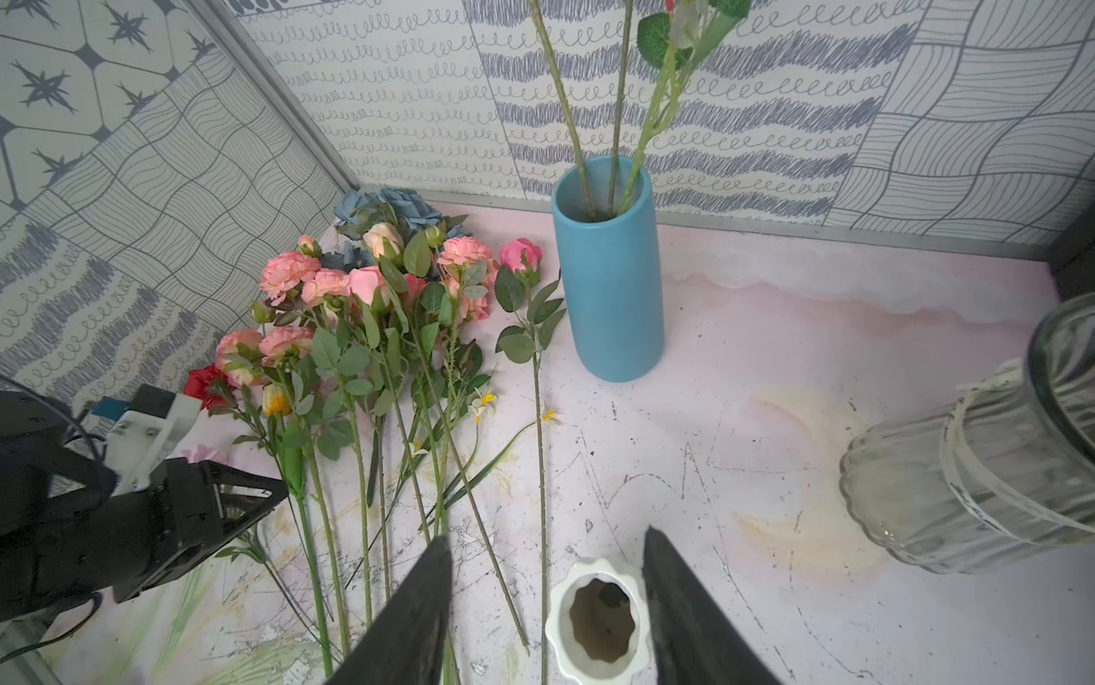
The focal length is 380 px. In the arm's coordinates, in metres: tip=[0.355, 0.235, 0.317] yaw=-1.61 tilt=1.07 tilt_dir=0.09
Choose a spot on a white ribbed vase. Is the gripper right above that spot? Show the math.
White ribbed vase: at (597, 623)
Going straight down, the gripper lands at: (598, 583)
Error right in the picture ~ -0.002 m
Error up in the picture ~ -0.016 m
Picture right, in the arm's axes = (cos(yaw), sin(yaw)) = (cos(-1.61), sin(-1.61)) = (-0.039, -0.999)
Picture up, in the arm's axes = (-sin(yaw), cos(yaw)) = (0.999, -0.039)
Move = error right * picture right + error up * picture up = -0.002 * (-0.039, -0.999) + (-0.016) * (0.999, -0.039) = (-0.016, 0.003) m
Target = tip + move = (0.355, 0.235) + (-0.016, 0.003) = (0.339, 0.238) m
Distance to move = sqrt((-0.016)**2 + 0.003**2) = 0.016 m
Lined up (within 0.02 m)? 0.016 < 0.02, so yes
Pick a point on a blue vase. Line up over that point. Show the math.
Blue vase: at (611, 284)
Going straight down, the gripper lands at: (598, 583)
Error right in the picture ~ 0.023 m
Error up in the picture ~ 0.183 m
Picture right, in the arm's axes = (cos(yaw), sin(yaw)) = (cos(-1.61), sin(-1.61)) = (-0.039, -0.999)
Picture up, in the arm's axes = (-sin(yaw), cos(yaw)) = (0.999, -0.039)
Move = error right * picture right + error up * picture up = 0.023 * (-0.039, -0.999) + 0.183 * (0.999, -0.039) = (0.182, -0.030) m
Target = tip + move = (0.355, 0.235) + (0.182, -0.030) = (0.537, 0.205) m
Distance to move = sqrt(0.182**2 + (-0.030)**2) = 0.184 m
Lined up to begin with (within 0.02 m)? 0.184 >= 0.02, so no
